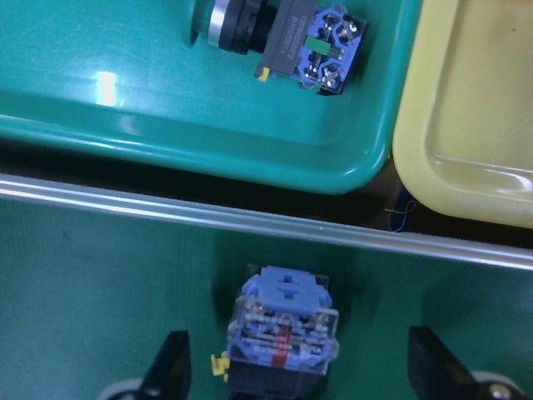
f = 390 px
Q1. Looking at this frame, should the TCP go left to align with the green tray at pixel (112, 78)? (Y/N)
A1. Y

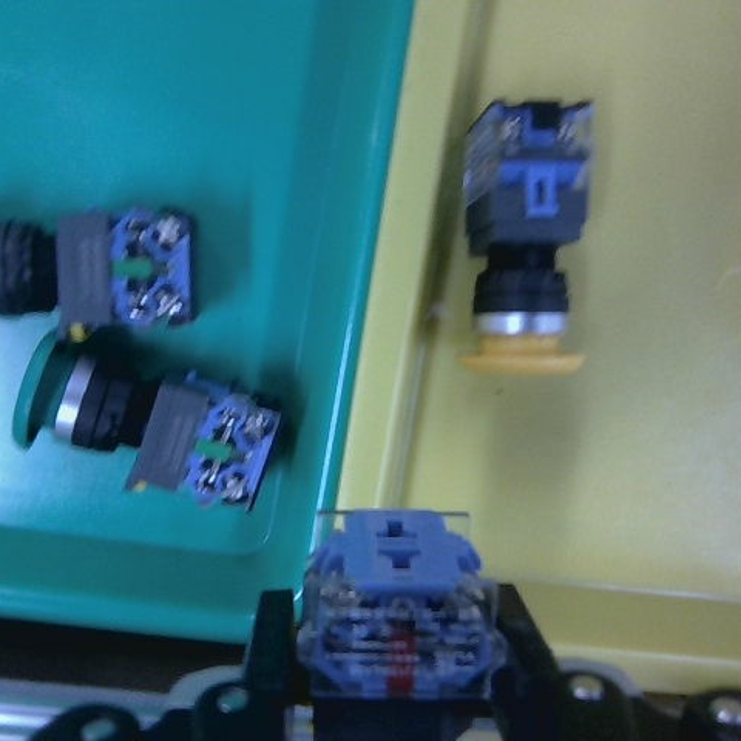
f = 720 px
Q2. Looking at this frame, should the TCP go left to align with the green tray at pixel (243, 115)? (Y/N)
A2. Y

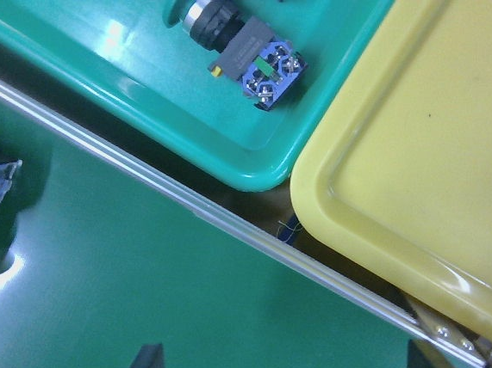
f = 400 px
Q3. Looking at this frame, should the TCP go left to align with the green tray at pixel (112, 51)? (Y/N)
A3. Y

